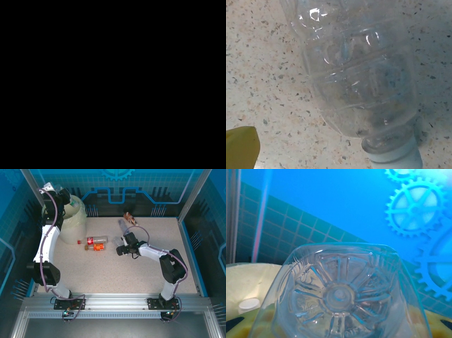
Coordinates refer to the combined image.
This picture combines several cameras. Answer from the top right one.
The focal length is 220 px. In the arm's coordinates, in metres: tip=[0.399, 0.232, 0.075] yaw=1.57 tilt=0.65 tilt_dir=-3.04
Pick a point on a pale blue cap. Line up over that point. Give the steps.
Pale blue cap: at (396, 163)
Where the gripper would land: (364, 130)
Error right in the picture ~ 0.017 m
Error up in the picture ~ -0.019 m
Picture right, in the arm's axes = (cos(yaw), sin(yaw)) = (cos(1.57), sin(1.57)) = (0.001, 1.000)
Picture up, in the arm's axes = (-sin(yaw), cos(yaw)) = (-1.000, 0.001)
Move = error right * picture right + error up * picture up = 0.017 * (0.001, 1.000) + (-0.019) * (-1.000, 0.001) = (0.019, 0.017) m
Target = tip + move = (0.399, 0.232) + (0.019, 0.017) = (0.418, 0.249) m
Distance to move = sqrt(0.019**2 + 0.017**2) = 0.025 m
Lined up to begin with (within 0.02 m)? 0.025 >= 0.02, so no
